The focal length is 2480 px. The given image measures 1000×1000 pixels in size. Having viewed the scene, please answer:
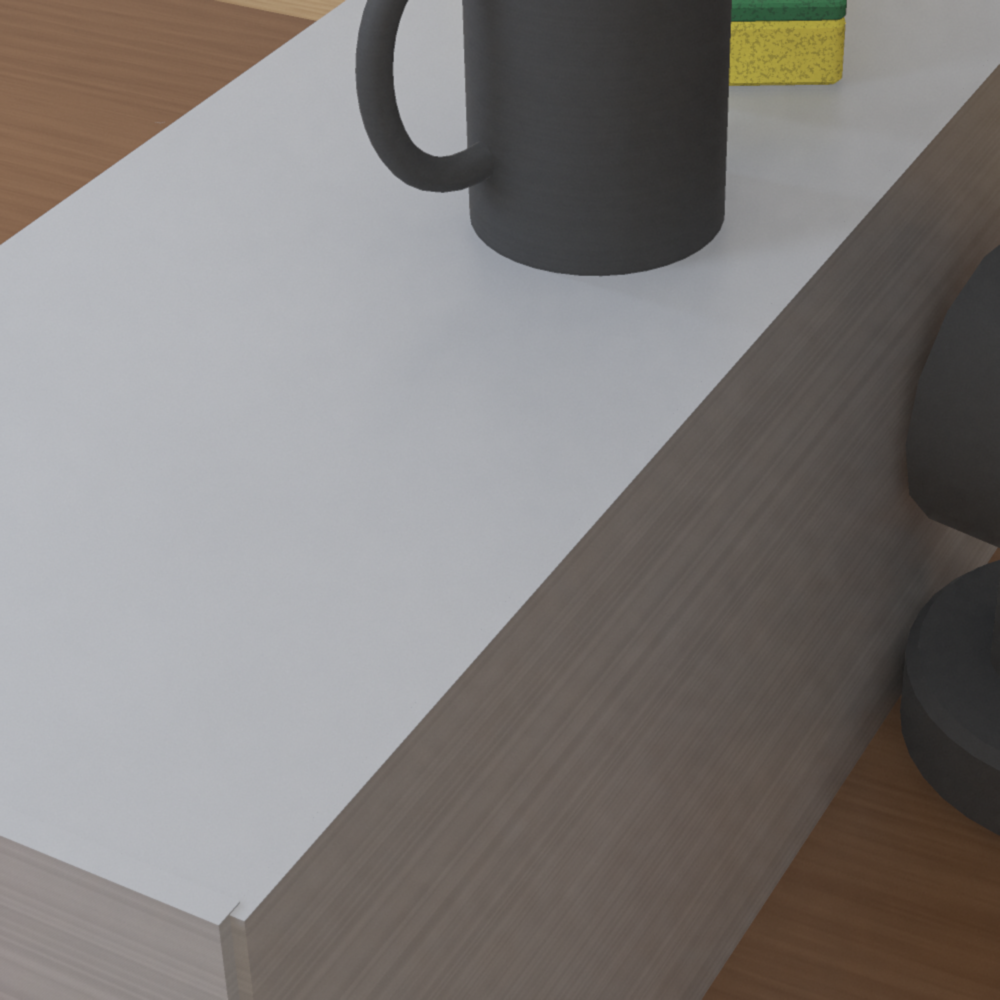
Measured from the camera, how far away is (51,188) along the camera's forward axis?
3.960 ft

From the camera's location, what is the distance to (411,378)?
25.13 inches

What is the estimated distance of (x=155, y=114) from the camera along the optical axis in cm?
126.9

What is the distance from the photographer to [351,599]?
1.850 ft

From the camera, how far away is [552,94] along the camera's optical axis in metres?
0.648

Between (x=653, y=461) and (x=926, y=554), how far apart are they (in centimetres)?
28.0

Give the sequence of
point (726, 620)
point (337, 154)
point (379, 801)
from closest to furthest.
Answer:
point (379, 801) → point (726, 620) → point (337, 154)

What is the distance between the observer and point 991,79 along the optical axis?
77.5 centimetres

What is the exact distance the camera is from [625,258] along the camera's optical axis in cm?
67.5

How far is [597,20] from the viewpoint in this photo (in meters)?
0.634

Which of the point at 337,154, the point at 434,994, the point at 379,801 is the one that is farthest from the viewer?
the point at 337,154

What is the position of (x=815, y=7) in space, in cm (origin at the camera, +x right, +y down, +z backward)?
(9.6, -14.9, -75.2)

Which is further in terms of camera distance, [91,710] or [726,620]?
[726,620]

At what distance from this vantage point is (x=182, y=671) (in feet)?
1.786

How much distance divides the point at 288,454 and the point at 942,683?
12.21 inches

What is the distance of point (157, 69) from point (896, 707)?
0.617m

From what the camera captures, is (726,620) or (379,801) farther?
(726,620)

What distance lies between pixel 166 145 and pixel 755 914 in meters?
0.306

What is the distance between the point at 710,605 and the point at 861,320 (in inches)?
4.20

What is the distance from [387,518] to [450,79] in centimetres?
23.3

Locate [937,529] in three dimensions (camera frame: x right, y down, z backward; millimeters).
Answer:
(153, 10, -867)

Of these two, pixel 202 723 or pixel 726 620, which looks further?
pixel 726 620

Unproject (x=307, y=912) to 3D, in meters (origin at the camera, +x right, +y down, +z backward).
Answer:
(-0.039, 0.084, -0.506)
